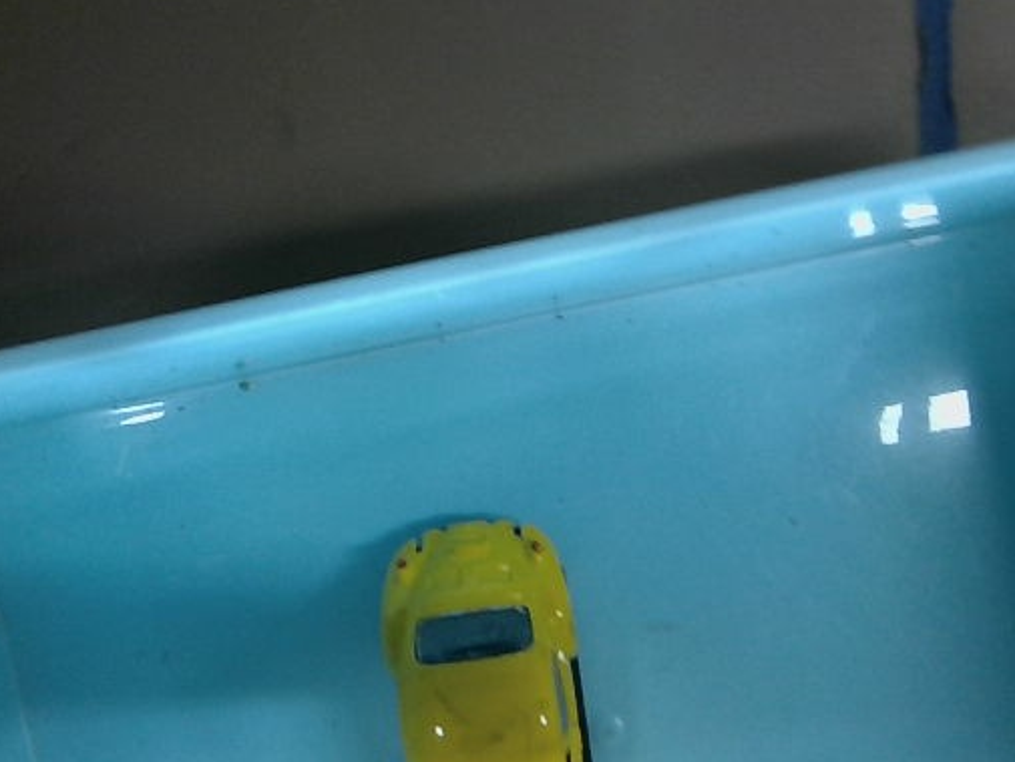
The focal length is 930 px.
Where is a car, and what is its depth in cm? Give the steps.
Pixel: (477, 614)
Opposite edges: (398, 694), (577, 669)
Span in the image = sqrt((577 - 398)^2 + (694 - 669)^2) = 181 px
Real span ≈ 4.2 cm
Distance = focal length * real span / span in the image = 930 * 4.2 / 181 = 21.6 cm
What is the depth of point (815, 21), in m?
0.248
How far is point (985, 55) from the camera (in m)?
0.249
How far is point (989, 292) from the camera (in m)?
0.248
